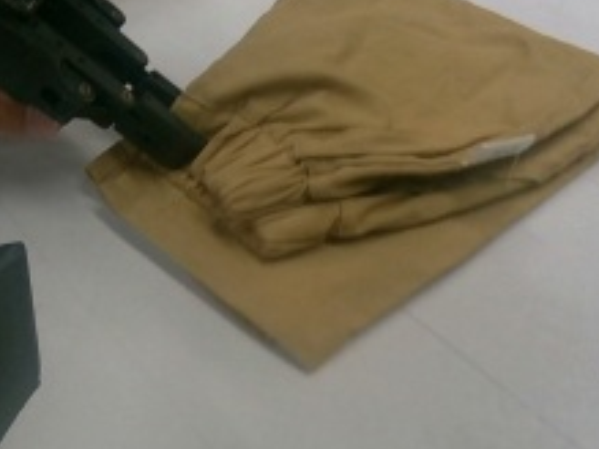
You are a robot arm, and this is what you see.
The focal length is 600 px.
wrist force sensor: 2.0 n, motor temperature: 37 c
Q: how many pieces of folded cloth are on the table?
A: there's one piece of folded cloth.
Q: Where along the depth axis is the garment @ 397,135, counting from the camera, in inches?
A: About 10.1 inches
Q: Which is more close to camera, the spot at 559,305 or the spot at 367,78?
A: The spot at 559,305
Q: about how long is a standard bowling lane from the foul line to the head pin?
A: it's about 60 feet, or roughly 18 metres.
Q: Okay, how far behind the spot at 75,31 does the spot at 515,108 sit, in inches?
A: About 1.6 inches
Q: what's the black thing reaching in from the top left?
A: a robot gripper
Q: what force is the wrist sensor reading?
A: 2.0 n
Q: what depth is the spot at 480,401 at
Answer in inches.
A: About 8.5 inches
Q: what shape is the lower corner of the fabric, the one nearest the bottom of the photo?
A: pointed, roughly a right angle
